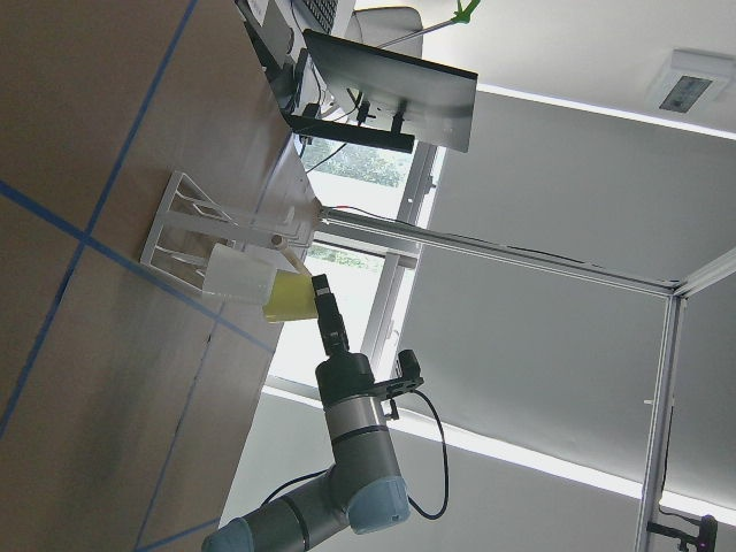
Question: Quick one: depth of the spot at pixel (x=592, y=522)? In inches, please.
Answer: 87.5 inches

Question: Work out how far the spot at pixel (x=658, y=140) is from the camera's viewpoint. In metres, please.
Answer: 2.692 metres

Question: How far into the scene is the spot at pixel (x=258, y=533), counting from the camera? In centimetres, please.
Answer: 59.9 centimetres

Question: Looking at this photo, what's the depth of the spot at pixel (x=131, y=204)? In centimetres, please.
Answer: 63.7 centimetres

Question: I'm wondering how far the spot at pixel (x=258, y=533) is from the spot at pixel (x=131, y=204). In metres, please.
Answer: 0.408 metres

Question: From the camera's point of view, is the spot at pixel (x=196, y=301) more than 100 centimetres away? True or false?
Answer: false

